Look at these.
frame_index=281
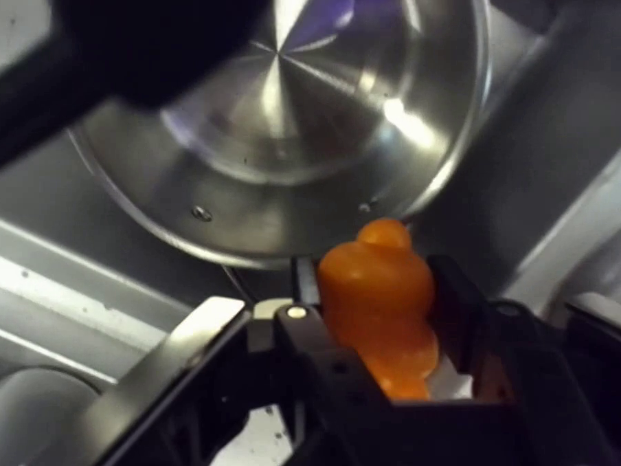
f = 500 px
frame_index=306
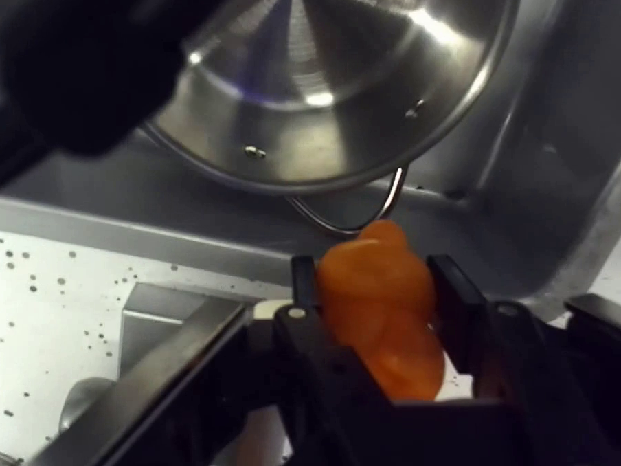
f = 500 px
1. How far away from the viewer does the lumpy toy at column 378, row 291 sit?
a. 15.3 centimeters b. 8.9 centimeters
a
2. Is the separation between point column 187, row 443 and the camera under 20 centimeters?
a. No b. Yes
b
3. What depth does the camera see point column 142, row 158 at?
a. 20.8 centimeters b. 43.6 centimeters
a
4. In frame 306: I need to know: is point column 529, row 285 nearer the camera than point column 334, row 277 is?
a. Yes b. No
b
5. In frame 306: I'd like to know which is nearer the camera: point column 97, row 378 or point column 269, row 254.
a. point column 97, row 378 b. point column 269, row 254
b
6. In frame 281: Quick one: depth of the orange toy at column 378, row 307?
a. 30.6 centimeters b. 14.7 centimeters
b
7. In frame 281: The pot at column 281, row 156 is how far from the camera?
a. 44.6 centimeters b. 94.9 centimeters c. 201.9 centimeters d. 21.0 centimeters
d
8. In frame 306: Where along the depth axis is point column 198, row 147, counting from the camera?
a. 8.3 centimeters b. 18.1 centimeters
b
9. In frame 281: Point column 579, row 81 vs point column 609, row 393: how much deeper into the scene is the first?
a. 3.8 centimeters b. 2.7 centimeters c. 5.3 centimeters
c
